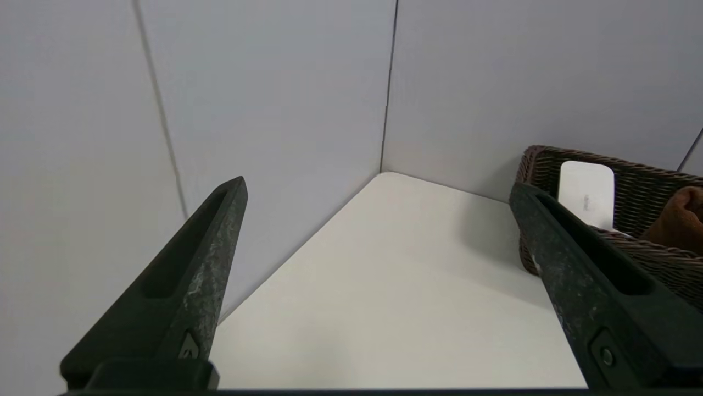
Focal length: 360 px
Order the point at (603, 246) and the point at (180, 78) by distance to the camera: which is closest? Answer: the point at (603, 246)
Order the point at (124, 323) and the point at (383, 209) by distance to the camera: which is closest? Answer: the point at (124, 323)
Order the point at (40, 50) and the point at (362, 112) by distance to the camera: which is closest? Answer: the point at (40, 50)
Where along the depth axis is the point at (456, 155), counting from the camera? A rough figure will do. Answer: ~57 cm
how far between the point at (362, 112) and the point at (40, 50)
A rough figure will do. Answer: ~39 cm
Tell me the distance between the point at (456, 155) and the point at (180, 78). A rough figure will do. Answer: ~44 cm
